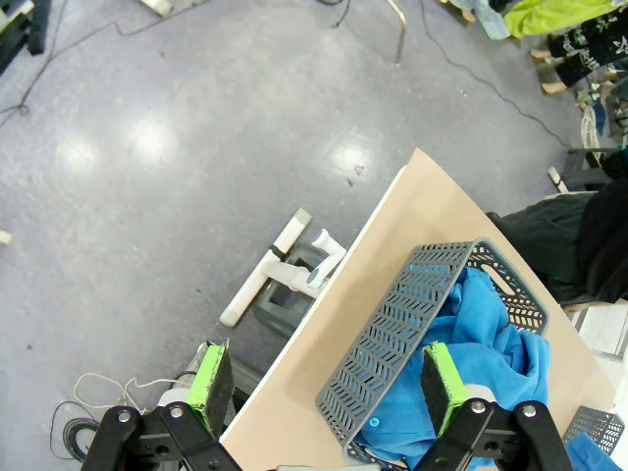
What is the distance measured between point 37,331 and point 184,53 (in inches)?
47.30

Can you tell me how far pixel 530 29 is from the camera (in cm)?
164.3

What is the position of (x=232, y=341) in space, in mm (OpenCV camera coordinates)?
(-314, 392, 1256)

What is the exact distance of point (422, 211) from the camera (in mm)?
503

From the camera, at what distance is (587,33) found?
154.0 centimetres

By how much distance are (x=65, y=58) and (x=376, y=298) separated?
4.702 feet

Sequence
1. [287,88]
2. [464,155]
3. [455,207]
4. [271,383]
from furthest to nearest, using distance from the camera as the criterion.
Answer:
1. [464,155]
2. [287,88]
3. [455,207]
4. [271,383]

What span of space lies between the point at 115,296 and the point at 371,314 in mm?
1023

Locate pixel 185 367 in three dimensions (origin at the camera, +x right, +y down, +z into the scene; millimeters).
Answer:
(-483, 485, 1196)

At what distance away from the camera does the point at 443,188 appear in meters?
0.516

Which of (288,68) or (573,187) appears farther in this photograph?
(573,187)

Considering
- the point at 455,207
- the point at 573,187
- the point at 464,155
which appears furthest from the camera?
the point at 573,187

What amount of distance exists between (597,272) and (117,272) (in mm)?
1446

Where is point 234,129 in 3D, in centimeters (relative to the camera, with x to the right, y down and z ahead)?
(-30.5, -39.5, 125.0)

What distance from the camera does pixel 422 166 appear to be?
0.502 m

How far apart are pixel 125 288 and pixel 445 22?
1977 millimetres

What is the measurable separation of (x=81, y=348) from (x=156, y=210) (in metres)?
0.598

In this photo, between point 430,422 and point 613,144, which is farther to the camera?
point 613,144

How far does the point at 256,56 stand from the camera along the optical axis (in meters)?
1.274

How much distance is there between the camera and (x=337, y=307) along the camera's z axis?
46.2 cm

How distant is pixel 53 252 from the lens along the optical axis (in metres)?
1.037

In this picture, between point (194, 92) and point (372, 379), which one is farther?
point (194, 92)

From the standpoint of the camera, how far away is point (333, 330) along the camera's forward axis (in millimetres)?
462
